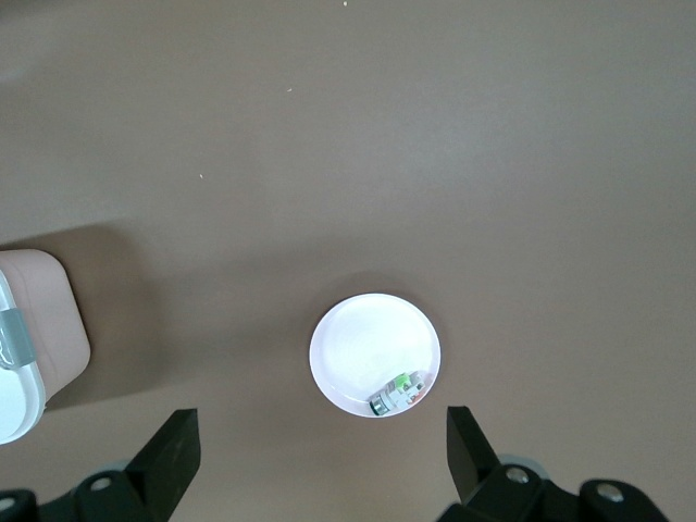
> For my lab report, what is the width of the pink plate? Measure in cm. Number only.
18.0
> Could you estimate how far the pink plate is from the camera? Measure in cm. Number only.
60.5
